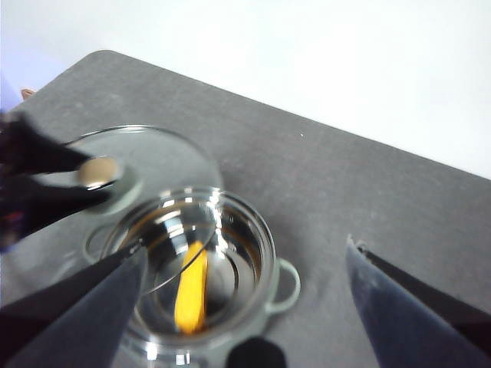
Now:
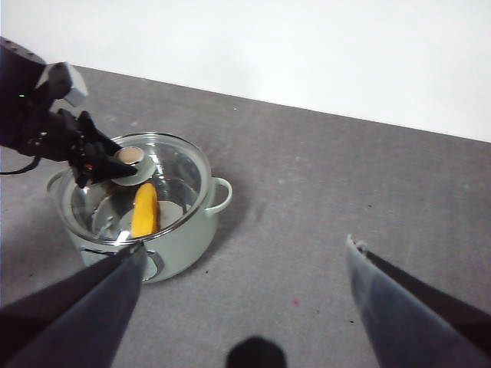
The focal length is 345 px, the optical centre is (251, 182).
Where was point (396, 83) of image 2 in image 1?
out of view
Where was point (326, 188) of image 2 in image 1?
[406, 264]
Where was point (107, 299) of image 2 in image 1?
on the gripper
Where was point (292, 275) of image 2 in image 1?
out of view
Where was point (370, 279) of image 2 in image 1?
on the gripper
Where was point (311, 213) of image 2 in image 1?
hidden
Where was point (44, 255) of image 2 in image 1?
hidden
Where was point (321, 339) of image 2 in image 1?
out of view
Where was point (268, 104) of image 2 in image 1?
[342, 133]
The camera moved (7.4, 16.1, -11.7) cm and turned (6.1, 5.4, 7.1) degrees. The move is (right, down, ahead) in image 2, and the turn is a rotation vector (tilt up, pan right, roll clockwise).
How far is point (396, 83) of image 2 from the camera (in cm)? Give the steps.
In image 1: out of view, so can't triangulate
Depth by eye ≈ 79.3 cm
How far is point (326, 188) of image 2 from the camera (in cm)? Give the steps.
In image 1: (406, 264)
Lens distortion: small
With the camera's turn undone = (406, 264) rotated by (-6.1, -5.4, -7.1) degrees = (383, 282)
Shift in y = 282 - 188 = 94 px
Pixels from centre = 282 - 182 = 100 px
Depth = (focal length * move down - pixels from centre * move ahead) / shift = (345 * 16.1 - 100 * (-11.7)) / 94 = (5554.5 - (-1170)) / 94 = 6724.5 / 94 = 71.5 cm
